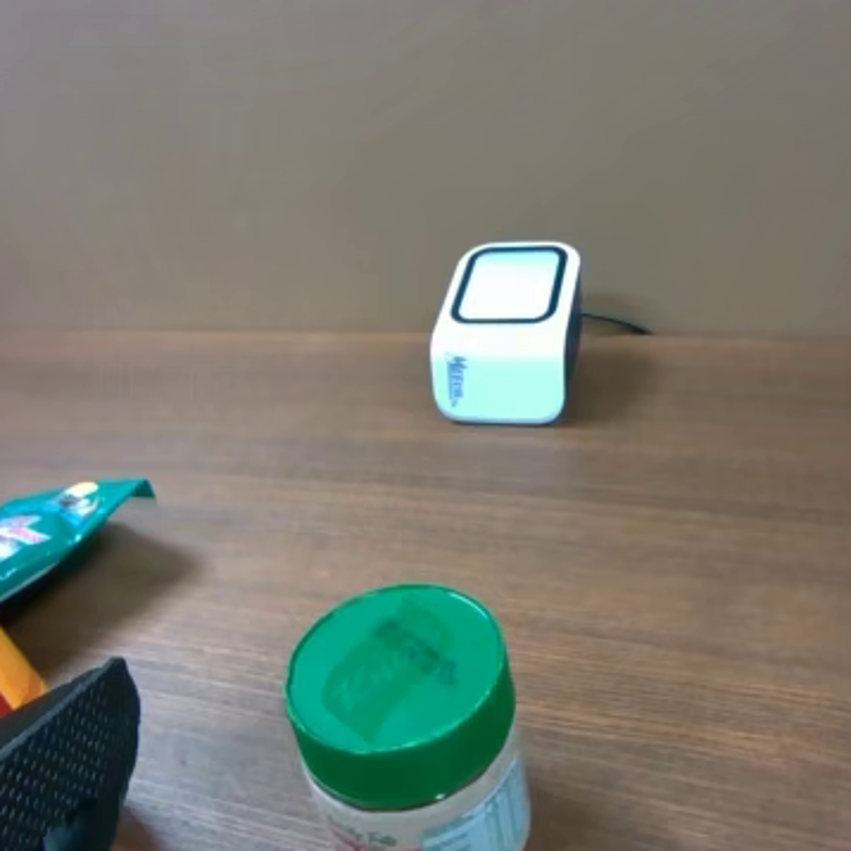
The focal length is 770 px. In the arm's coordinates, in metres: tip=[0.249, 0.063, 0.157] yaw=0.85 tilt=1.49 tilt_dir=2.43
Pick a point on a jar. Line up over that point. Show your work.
Jar: pixel (402, 723)
Going straight down, the gripper lands: below the image
Offset right in the image ≈ -0.036 m
Offset up in the image ≈ 0.073 m
Image right, in the arm's axes = (cos(yaw), sin(yaw)) = (cos(0.85), sin(0.85)) = (0.660, 0.751)
Image up, in the arm's axes = (-sin(yaw), cos(yaw)) = (-0.751, 0.660)
Move = offset right × image right + offset up × image up = -0.036 × (0.660, 0.751) + 0.073 × (-0.751, 0.660) = (-0.079, 0.021) m
New position = tip + move = (0.249, 0.063) + (-0.079, 0.021) = (0.170, 0.084) m
Distance to move = √((-0.079)² + 0.021²) = 0.082 m
Lined up to begin with (within 0.02 m)? 0.082 ≥ 0.02, so no
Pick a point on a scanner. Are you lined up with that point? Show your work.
Scanner: pixel (509, 336)
Going straight down, the gripper lands: below the image
Offset right in the image ≈ -0.012 m
Offset up in the image ≈ 0.400 m
Image right, in the arm's axes = (cos(yaw), sin(yaw)) = (cos(0.85), sin(0.85)) = (0.660, 0.751)
Image up, in the arm's axes = (-sin(yaw), cos(yaw)) = (-0.751, 0.660)
Move = offset right × image right + offset up × image up = -0.012 × (0.660, 0.751) + 0.400 × (-0.751, 0.660) = (-0.308, 0.255) m
New position = tip + move = (0.249, 0.063) + (-0.308, 0.255) = (-0.059, 0.318) m
Distance to move = √((-0.308)² + 0.255²) = 0.400 m
Lined up (within 0.02 m)? 0.400 ≥ 0.02, so no
